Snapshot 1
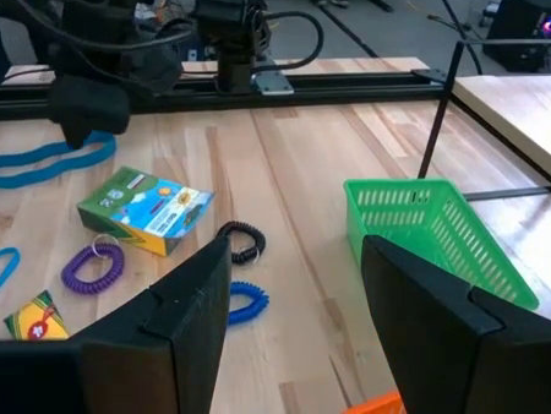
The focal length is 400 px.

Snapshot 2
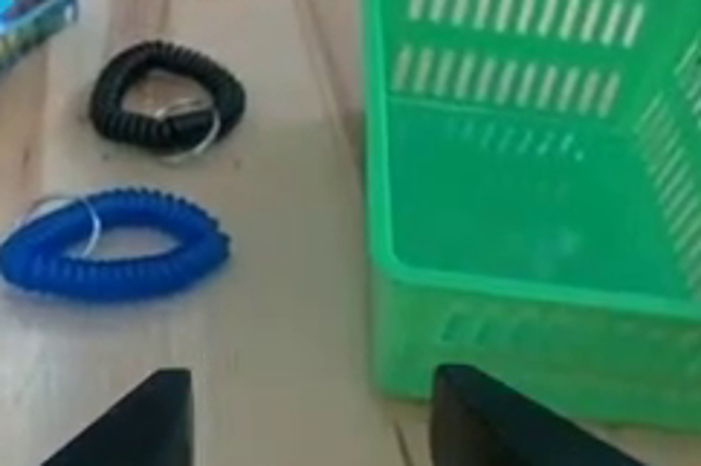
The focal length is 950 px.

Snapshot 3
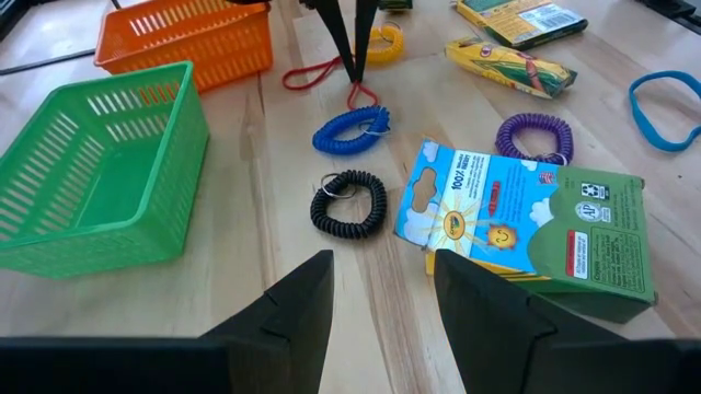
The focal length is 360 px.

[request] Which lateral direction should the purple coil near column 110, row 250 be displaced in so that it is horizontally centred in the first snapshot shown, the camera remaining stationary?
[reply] right
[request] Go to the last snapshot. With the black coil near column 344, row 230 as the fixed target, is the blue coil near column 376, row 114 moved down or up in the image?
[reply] down
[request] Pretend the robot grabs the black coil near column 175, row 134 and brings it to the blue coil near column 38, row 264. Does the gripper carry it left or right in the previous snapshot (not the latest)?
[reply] left
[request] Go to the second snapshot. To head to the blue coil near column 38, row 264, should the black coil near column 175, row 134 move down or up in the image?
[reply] down
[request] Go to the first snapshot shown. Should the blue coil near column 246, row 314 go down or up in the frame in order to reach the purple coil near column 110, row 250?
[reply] up
